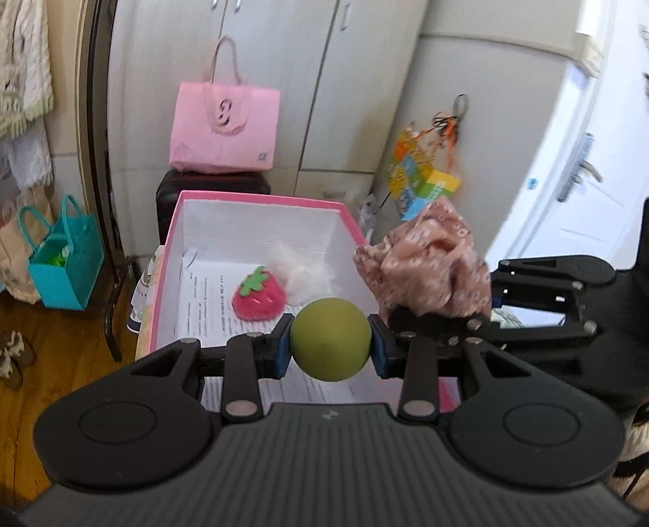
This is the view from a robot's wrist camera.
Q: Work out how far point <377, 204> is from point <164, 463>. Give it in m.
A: That's roughly 1.260 m.
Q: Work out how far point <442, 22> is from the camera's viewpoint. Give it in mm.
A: The depth is 813 mm.
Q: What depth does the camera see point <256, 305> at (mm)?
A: Around 316 mm.
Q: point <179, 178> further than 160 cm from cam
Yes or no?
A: No.
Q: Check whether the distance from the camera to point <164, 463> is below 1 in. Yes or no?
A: No.
